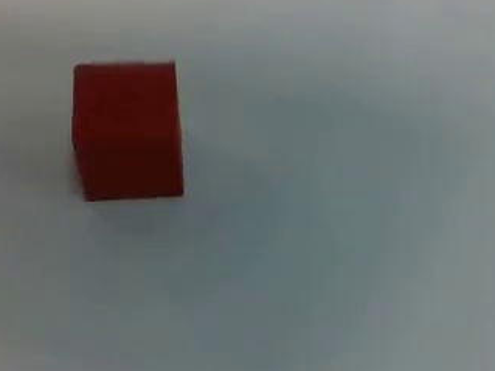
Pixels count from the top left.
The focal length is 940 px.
Measured across, the cube comes to 4.9 cm.
